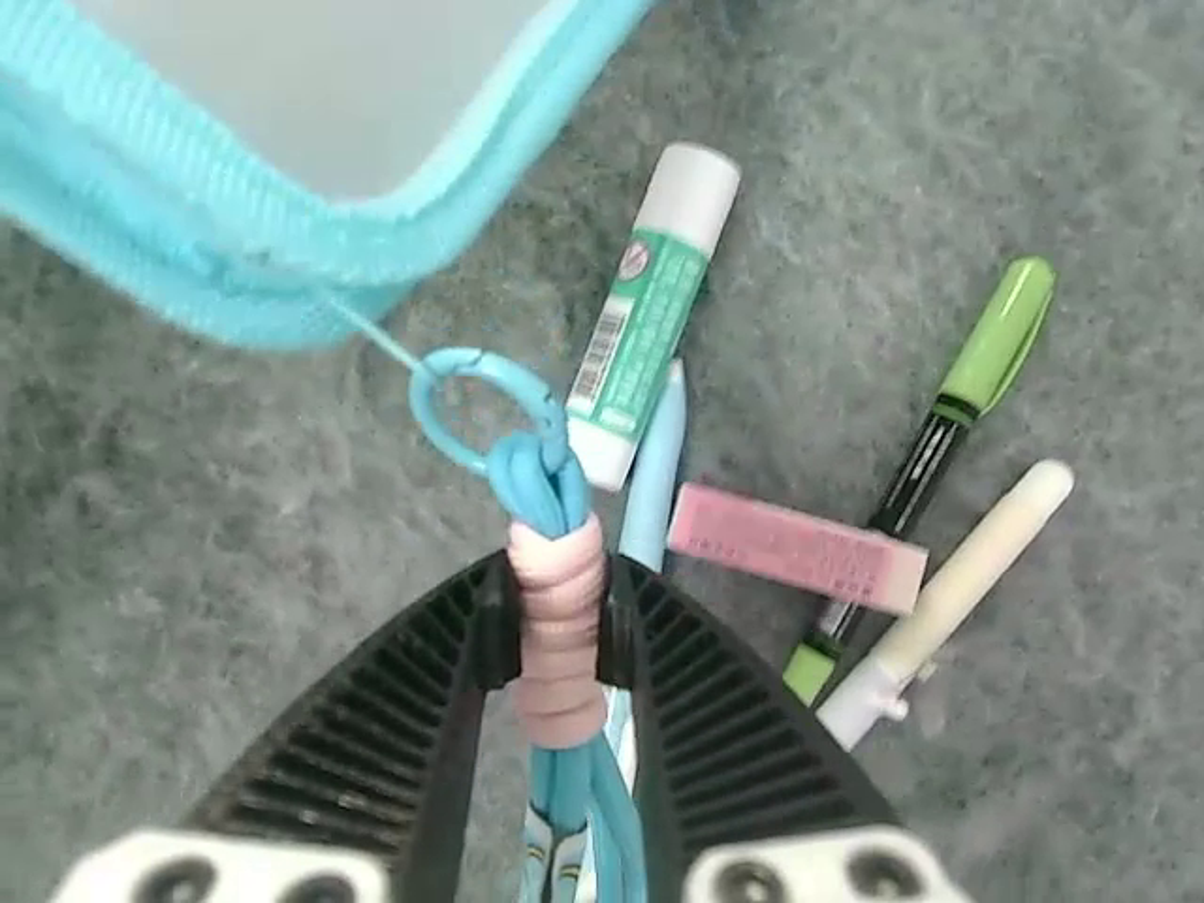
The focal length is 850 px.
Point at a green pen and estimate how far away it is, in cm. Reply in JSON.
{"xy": [941, 443], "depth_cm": 21.5}
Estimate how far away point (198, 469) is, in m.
0.20
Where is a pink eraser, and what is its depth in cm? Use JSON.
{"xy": [794, 546], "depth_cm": 20.0}
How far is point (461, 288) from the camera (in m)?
0.21
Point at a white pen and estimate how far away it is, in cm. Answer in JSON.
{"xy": [949, 595], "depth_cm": 21.5}
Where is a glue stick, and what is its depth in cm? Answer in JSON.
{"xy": [640, 300], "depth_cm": 19.5}
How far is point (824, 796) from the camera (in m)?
0.09
